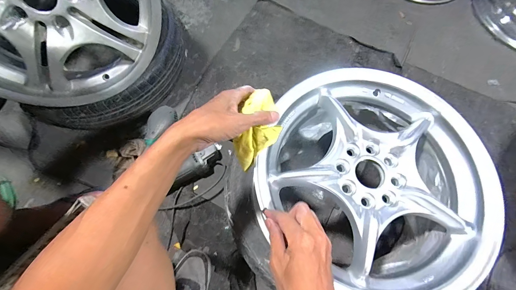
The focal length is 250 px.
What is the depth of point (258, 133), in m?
0.37
